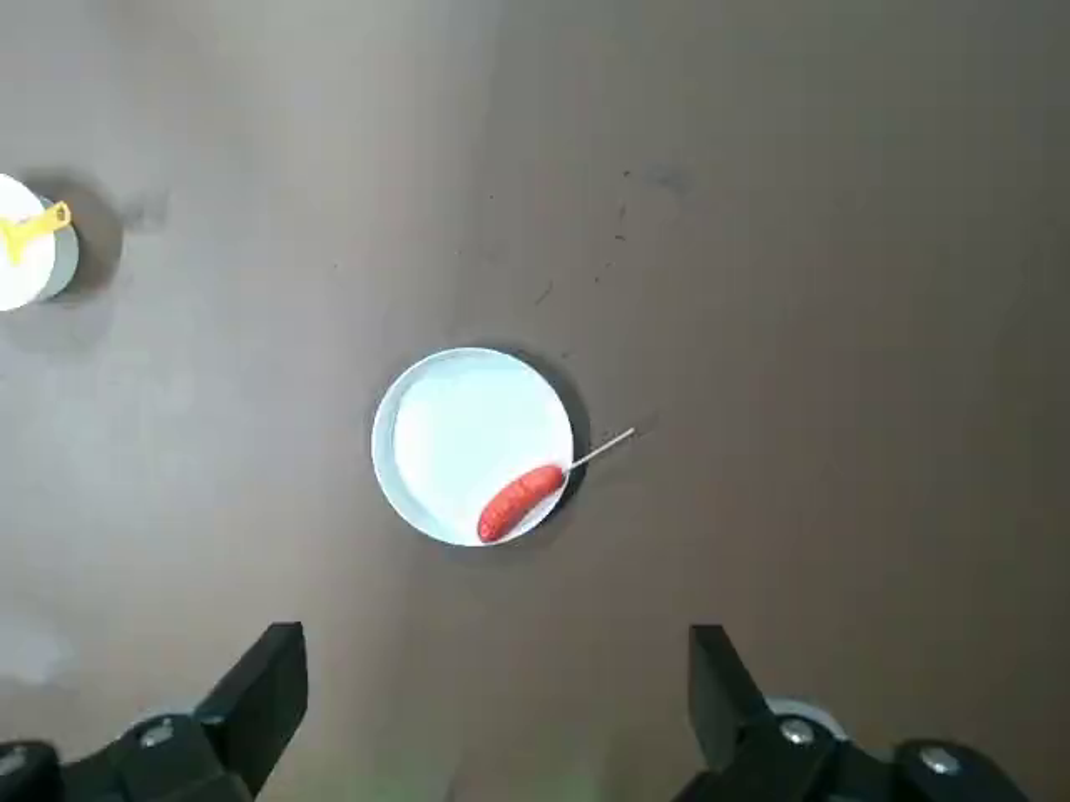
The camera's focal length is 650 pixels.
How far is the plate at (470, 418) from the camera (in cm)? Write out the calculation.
Physical size: about 18.0 cm
Opposite edges: (393, 505), (535, 371)
Apparent size = sqrt((535 - 393)^2 + (505 - 371)^2) = 195 px
Depth = focal length * physical size / apparent size = 650 * 18.0 / 195 = 60.0 cm
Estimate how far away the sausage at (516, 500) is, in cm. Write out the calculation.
Physical size: about 9.2 cm
Opposite edges: (478, 533), (556, 466)
Apparent size = sqrt((556 - 478)^2 + (533 - 466)^2) = 103 px
Depth = focal length * physical size / apparent size = 650 * 9.2 / 103 = 58.1 cm
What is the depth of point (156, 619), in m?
0.637
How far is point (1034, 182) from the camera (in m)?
0.554
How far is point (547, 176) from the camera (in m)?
0.571
